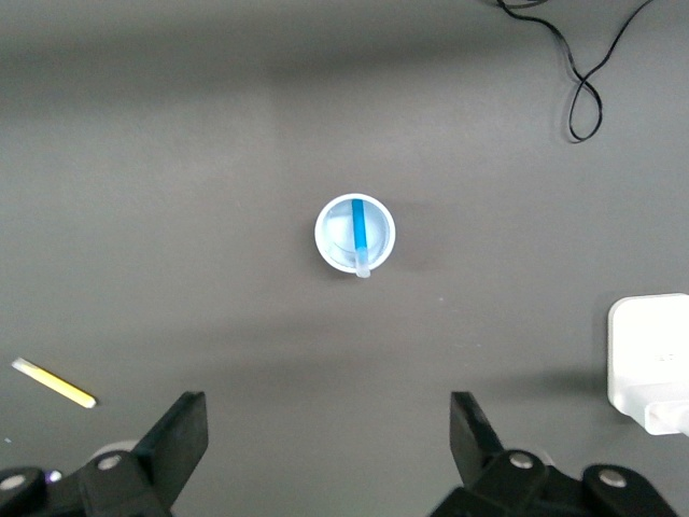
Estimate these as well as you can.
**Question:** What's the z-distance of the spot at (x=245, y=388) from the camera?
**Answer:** 62.1 centimetres

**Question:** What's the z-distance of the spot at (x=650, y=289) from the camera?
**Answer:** 56.4 centimetres

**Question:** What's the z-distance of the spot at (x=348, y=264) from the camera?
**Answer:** 49.2 centimetres

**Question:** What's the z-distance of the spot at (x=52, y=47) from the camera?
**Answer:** 55.5 centimetres

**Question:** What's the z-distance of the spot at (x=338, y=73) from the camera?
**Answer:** 54.0 centimetres

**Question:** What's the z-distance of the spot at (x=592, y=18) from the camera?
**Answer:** 51.2 centimetres

